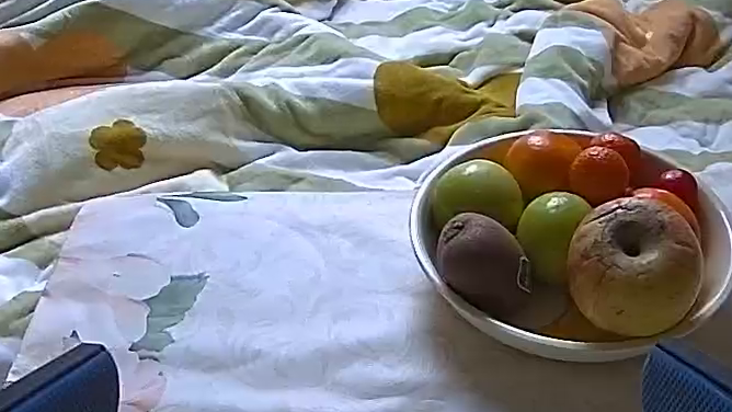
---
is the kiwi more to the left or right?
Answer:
right
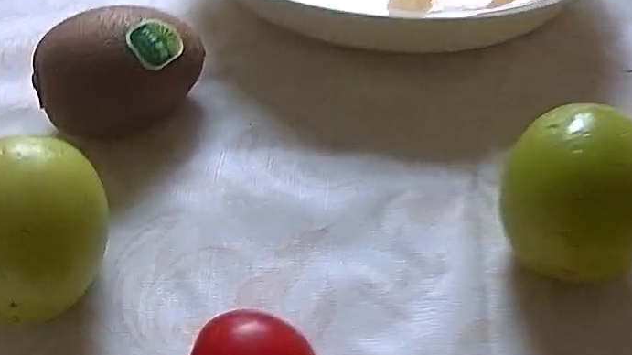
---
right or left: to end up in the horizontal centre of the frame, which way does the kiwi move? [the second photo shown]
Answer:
right
